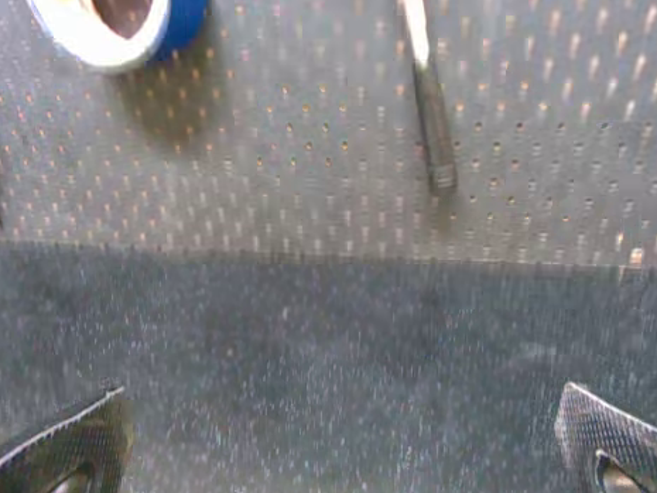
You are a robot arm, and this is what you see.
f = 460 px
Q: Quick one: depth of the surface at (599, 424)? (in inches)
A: Close to 3.1in.
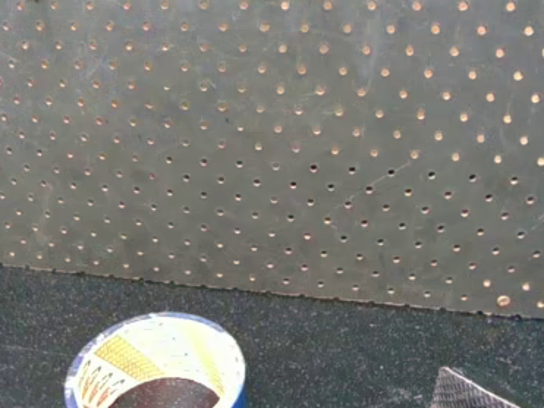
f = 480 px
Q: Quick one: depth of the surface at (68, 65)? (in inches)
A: Close to 13.1in.
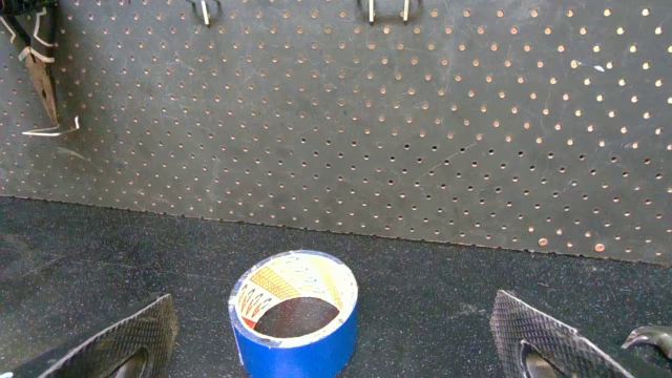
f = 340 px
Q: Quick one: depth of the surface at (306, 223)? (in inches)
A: Close to 15.9in.
